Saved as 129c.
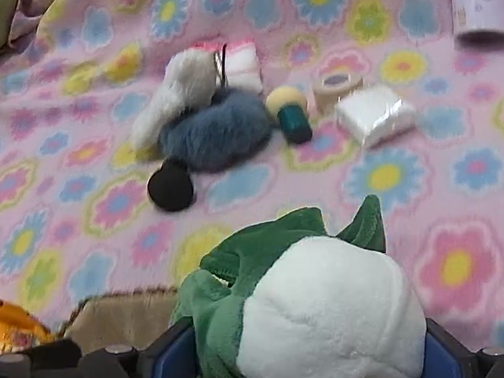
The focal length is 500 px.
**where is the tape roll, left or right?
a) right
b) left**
a)

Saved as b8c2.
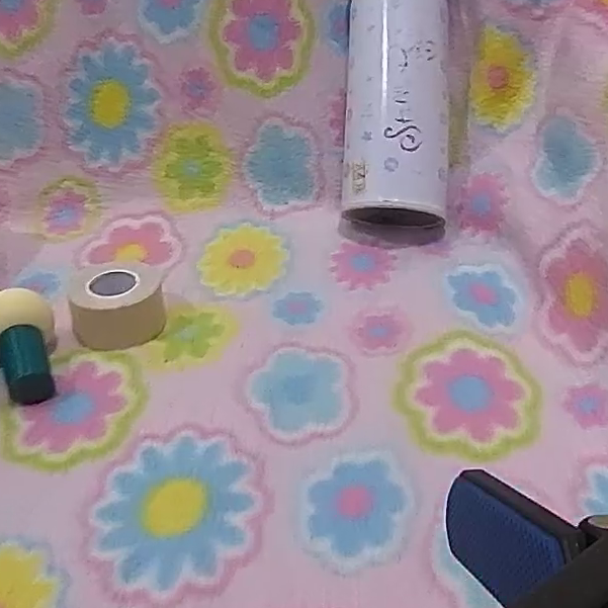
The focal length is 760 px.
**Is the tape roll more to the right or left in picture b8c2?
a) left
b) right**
a)

